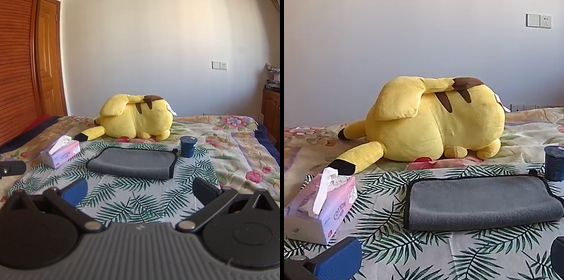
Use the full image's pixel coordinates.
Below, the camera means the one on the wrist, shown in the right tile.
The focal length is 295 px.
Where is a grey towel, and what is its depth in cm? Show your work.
Location: (483, 202)
Edges: (405, 207), (563, 200)
Span in pixels = √((563 − 405)² + (207 − 200)²) = 158 px
Real span ≈ 29.2 cm
Distance = focal length × real span ÷ span in pixels = 295 × 29.2 ÷ 158 = 54.5 cm
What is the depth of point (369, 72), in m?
1.626
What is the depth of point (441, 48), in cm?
161.6
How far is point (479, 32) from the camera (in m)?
1.598
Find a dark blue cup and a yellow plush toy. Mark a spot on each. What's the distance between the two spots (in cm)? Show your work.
Dark blue cup: pixel (556, 165), depth ≈ 62.8 cm
Yellow plush toy: pixel (436, 123), depth ≈ 76.1 cm
Gap across the image ≈ 29.7 cm
Depth gap = 76.1 − 62.8 = 13.3 cm
Distance = √(gap across the image² + depth gap²) = √(29.7² + 13.3²) = 32.5 cm
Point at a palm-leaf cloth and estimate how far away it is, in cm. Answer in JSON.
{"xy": [455, 277], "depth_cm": 39.2}
